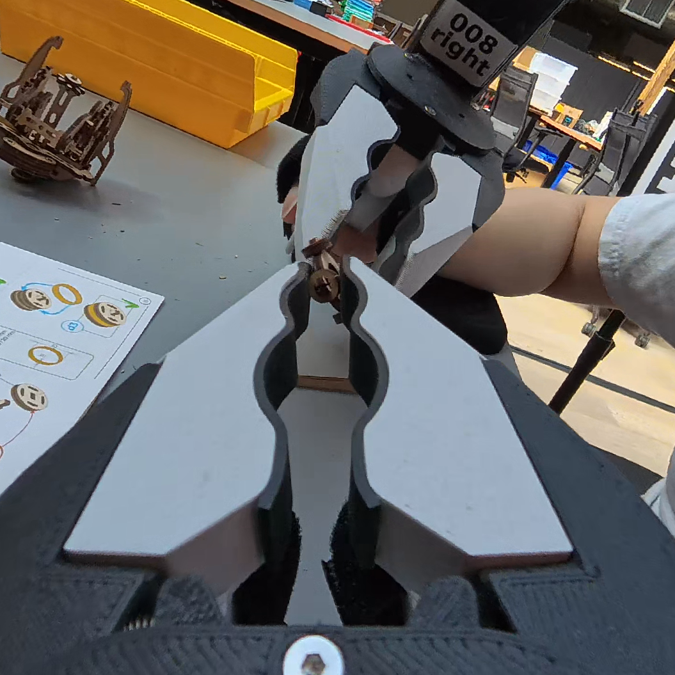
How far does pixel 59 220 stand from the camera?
322mm

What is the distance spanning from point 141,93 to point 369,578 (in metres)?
0.53

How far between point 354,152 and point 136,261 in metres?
0.19

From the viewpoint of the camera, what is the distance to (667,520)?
32.0cm

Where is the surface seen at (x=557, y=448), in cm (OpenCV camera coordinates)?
(3.3, 1.6, 7.9)

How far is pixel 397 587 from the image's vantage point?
20.2 cm

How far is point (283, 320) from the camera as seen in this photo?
0.351 feet

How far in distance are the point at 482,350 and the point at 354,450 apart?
32.9 cm

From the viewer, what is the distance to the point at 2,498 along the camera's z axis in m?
0.07

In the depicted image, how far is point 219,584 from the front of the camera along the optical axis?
73mm

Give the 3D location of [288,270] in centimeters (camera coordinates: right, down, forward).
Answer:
(-1.2, -1.7, 12.3)

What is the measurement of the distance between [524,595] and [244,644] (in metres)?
0.03

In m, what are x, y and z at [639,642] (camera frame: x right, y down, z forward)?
(0.032, 0.033, 0.058)

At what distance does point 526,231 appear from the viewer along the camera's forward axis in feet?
1.32

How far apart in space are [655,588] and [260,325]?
0.247 feet

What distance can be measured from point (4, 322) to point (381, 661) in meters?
0.25

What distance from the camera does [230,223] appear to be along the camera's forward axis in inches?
16.24

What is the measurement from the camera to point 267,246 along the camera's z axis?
0.41 meters
